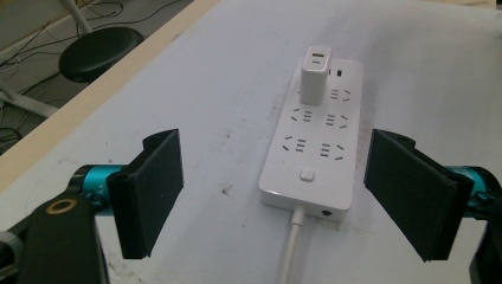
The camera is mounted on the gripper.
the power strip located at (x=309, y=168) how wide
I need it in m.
0.085 metres

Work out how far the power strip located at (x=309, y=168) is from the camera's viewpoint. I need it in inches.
9.9 inches

